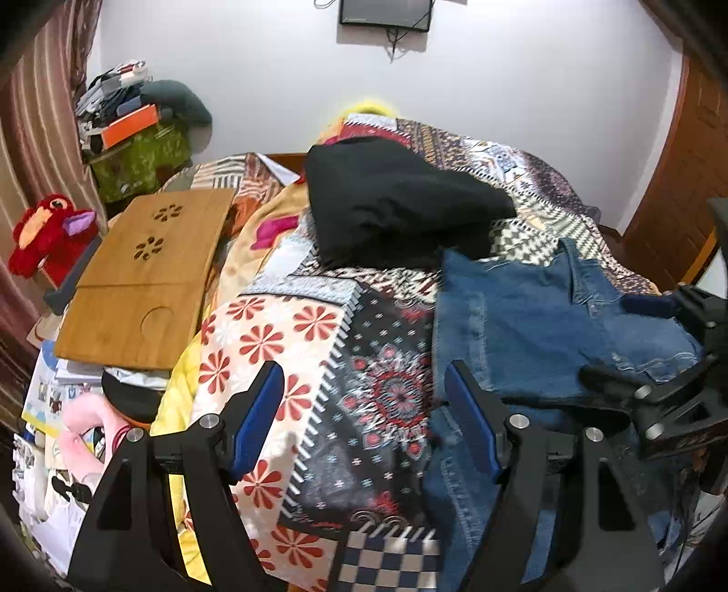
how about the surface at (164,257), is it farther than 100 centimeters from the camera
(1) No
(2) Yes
1
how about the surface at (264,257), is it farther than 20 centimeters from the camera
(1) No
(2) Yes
2
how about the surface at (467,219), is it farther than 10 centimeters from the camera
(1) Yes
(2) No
1
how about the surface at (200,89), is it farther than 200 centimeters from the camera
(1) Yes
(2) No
2
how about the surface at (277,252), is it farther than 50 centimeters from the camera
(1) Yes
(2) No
2
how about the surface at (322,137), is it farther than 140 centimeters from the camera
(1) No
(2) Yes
1
